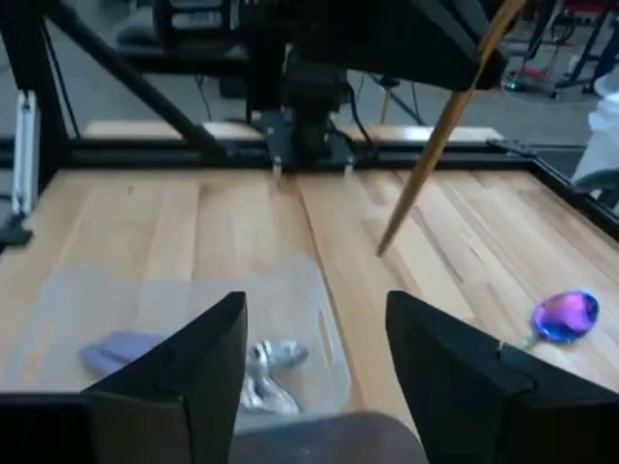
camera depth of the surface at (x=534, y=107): 395.2 cm
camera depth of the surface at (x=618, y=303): 45.2 cm
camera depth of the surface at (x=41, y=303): 36.2 cm
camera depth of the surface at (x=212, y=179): 57.8 cm
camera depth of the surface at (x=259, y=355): 34.3 cm
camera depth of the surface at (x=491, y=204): 60.1 cm
